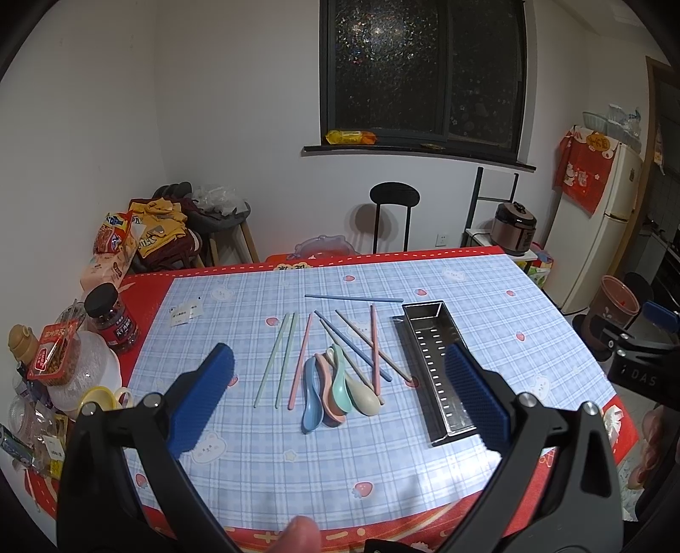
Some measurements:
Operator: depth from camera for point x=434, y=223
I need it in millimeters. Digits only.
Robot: 1577
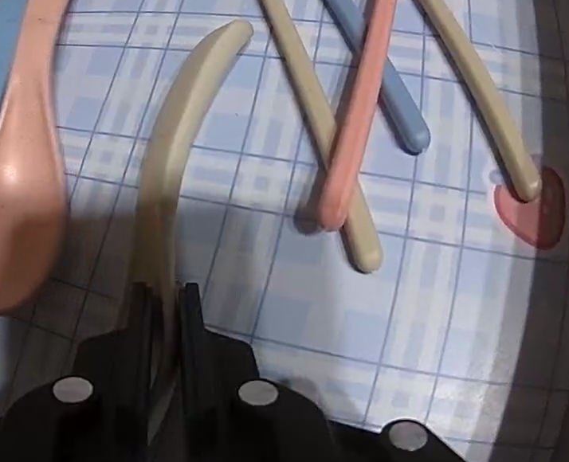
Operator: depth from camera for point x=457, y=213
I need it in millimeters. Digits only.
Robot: 133
